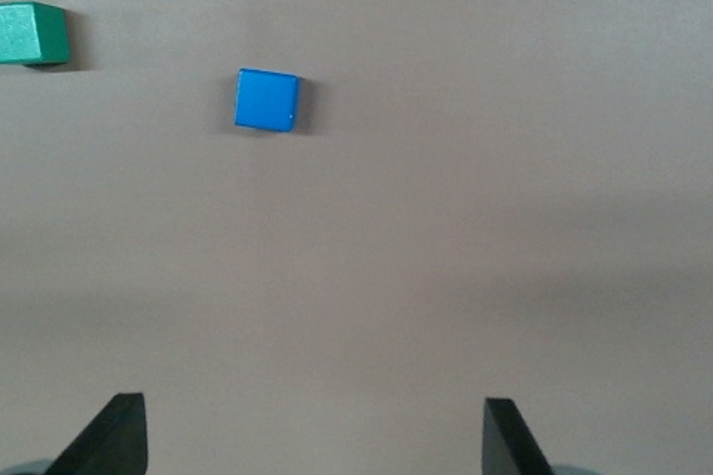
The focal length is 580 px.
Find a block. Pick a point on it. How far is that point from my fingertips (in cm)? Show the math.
Where the fingertips would meet: at (320, 411), depth ≈ 16.4 cm
Block: at (23, 33), depth ≈ 49.0 cm
Forward = object depth − fingertip depth = 49.0 − 16.4 = 32.6 cm
Right of the fingertips ≈ -27.8 cm
Down from the fingertips ≈ -20.6 cm
Distance = √(forward² + right² + down²) = √(32.6² + (-27.8)² + (-20.6)²) = 47.5 cm
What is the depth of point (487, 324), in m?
0.59
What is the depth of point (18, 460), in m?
0.62
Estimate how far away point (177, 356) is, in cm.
59.8
